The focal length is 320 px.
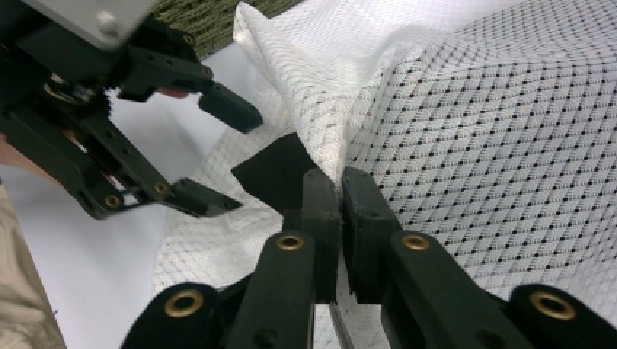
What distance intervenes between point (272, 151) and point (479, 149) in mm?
91

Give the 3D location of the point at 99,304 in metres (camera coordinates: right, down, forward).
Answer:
(-0.131, 0.082, 0.197)

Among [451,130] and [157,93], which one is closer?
[451,130]

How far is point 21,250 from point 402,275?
1.162ft

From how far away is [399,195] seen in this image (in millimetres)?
129

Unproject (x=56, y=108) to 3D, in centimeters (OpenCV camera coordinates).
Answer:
(-10.7, -2.8, 13.3)

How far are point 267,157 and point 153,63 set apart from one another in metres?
0.083

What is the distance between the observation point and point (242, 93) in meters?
0.271

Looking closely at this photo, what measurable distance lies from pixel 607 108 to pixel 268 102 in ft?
0.649

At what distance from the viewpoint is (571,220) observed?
0.141 metres

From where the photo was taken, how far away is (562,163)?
132 mm

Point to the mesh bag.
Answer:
(466, 124)

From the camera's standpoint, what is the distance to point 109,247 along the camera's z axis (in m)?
0.214

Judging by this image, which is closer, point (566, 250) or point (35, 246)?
point (566, 250)

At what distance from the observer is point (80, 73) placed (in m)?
0.124

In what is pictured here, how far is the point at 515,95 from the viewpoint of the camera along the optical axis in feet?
0.401

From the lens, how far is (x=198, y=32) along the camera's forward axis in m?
0.272

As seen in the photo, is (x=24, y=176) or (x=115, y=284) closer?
(x=115, y=284)
